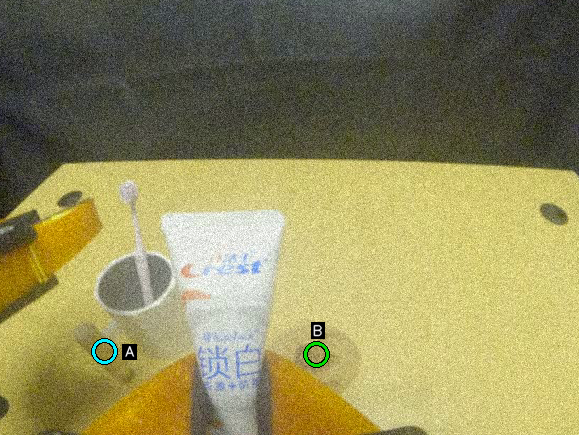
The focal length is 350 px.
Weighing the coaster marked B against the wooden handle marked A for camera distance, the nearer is the wooden handle.
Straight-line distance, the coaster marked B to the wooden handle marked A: 0.198 metres.
